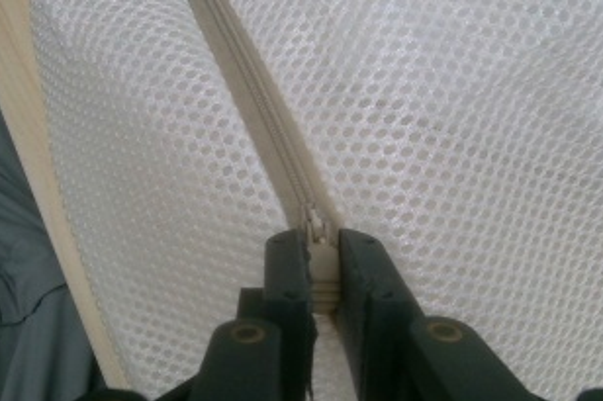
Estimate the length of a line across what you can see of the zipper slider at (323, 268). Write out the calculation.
True size ≈ 2.6 cm
Edges: (316, 210), (330, 313)
Apparent size = √((330 - 316)² + (313 - 210)²) = 104 px
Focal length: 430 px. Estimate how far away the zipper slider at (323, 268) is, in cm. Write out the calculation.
Distance from the camera = focal length · true size / apparent size = 430 · 2.6 / 104 = 10.8 cm
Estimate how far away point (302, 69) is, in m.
0.13
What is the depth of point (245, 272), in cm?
10.6
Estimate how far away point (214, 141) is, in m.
0.11
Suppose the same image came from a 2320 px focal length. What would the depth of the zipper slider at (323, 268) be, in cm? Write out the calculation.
Distance from the camera = focal length · true size / apparent size = 2320 · 2.6 / 104 = 58.0 cm
